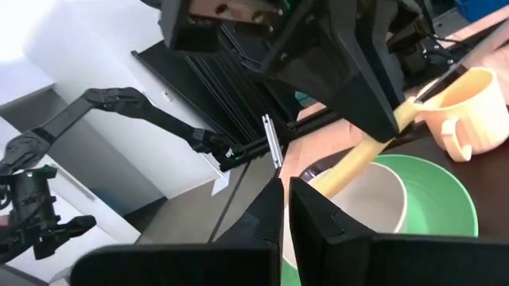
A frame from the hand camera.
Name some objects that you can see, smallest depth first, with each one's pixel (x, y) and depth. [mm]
green plate: [438, 204], 300 mm
orange mug: [470, 116], 305 mm
white bowl: [376, 198], 351 mm

